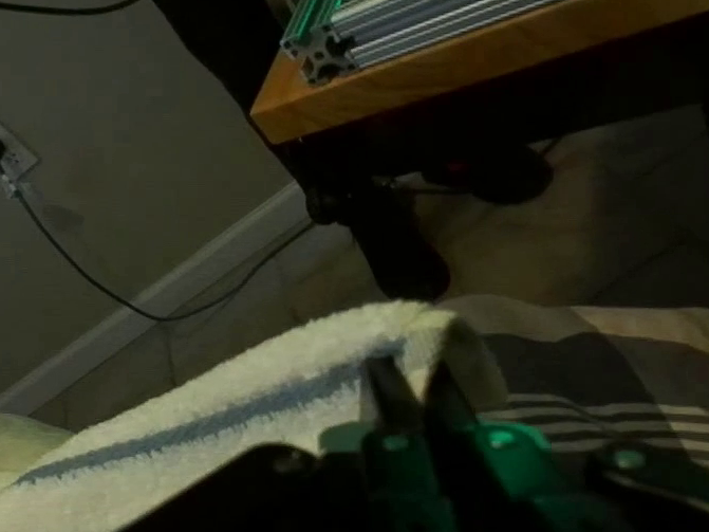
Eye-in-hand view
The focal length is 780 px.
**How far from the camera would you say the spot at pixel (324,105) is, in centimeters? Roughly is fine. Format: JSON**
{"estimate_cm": 50}

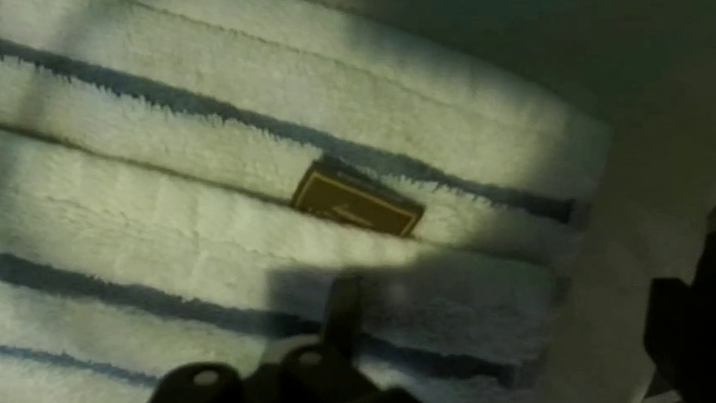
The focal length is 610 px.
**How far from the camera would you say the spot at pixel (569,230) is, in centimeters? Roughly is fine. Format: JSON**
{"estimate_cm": 17}

